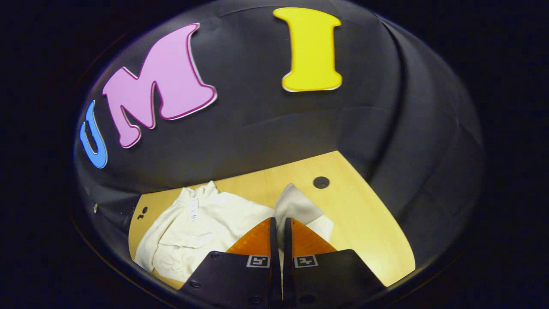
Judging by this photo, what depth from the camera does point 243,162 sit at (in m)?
0.477

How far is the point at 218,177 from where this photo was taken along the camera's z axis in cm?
51.6

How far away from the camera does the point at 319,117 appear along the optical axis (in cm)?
39.8

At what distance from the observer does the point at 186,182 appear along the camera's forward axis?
1.624 ft

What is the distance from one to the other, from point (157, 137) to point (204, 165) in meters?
0.204

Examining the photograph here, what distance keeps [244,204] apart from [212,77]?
404mm

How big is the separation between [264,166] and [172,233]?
472mm

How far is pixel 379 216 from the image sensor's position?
26.9cm

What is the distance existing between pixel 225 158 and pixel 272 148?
0.161m

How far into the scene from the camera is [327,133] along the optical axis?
46.0 centimetres

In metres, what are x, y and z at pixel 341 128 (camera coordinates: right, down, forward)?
(0.244, -0.123, 0.456)

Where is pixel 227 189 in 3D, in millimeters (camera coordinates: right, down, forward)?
(-182, 132, 487)

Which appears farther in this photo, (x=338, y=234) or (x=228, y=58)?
(x=338, y=234)

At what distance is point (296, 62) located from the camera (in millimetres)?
256

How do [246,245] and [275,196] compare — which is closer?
[246,245]

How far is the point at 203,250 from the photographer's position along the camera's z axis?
0.846 feet

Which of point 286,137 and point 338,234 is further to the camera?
point 286,137

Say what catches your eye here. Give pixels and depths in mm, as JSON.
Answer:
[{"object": "light wooden table", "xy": [369, 231], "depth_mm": 244}]
